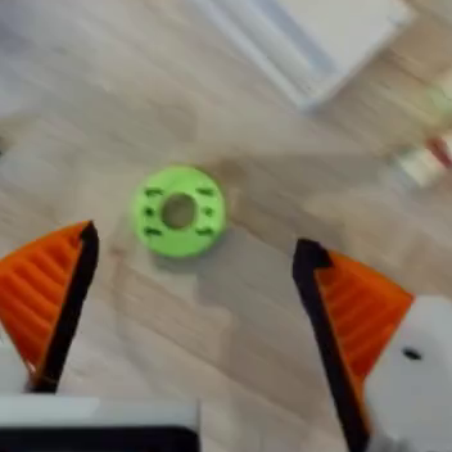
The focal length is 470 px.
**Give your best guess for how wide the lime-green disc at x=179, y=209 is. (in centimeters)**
8.7 centimeters wide.

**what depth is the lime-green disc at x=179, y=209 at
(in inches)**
Maybe 18.2 inches.

